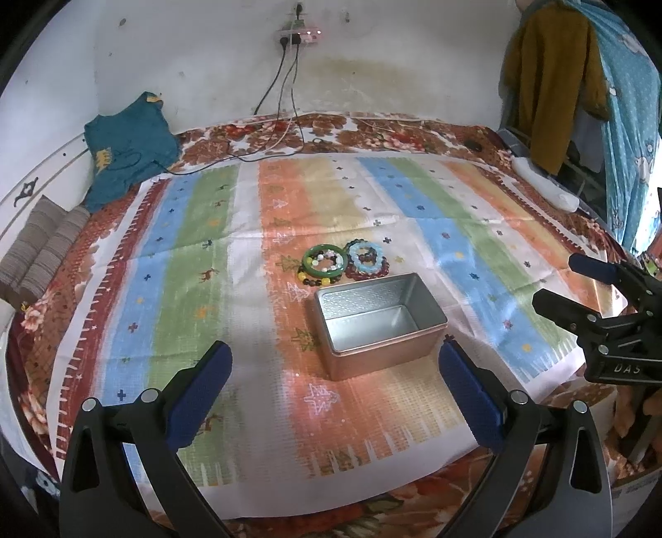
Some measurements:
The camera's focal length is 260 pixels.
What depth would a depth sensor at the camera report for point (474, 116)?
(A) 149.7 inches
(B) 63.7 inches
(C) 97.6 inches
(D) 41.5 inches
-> D
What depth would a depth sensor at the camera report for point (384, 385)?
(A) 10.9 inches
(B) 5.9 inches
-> A
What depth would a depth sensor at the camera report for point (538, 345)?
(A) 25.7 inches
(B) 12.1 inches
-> B
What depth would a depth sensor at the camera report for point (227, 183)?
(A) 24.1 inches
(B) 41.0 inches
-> A
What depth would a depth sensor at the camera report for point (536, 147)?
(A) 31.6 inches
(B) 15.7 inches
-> A
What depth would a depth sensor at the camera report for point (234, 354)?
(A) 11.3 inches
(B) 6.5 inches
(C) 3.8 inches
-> A
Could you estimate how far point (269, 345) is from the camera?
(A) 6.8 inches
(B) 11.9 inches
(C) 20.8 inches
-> B
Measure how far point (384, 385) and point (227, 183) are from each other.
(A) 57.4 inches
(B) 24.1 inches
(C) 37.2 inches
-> B
